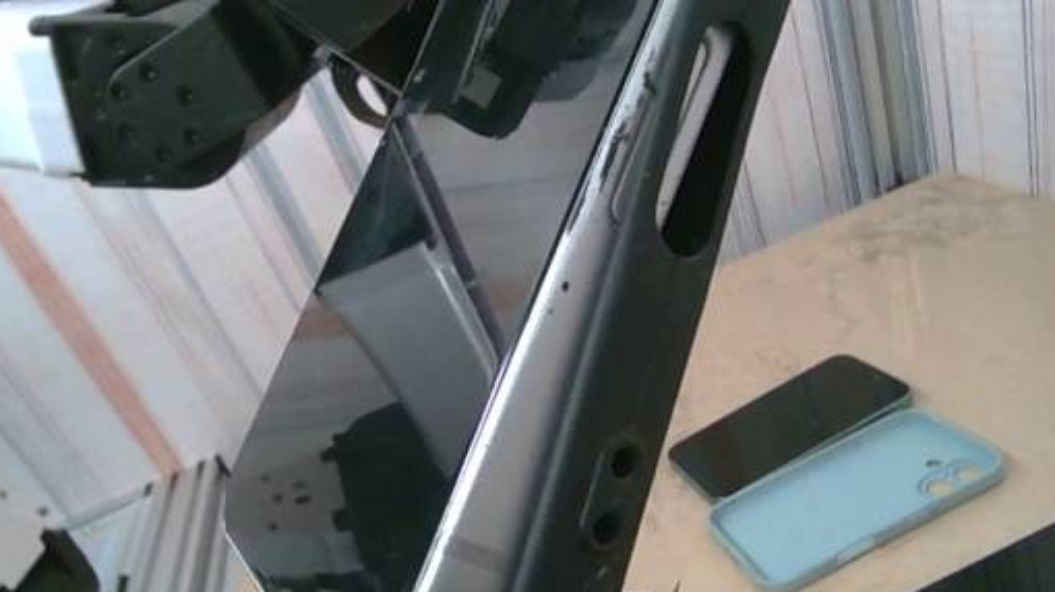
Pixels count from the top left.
Say the depth of the light blue case. ~462 millimetres.
wondering how long the light blue case is ~152 millimetres.
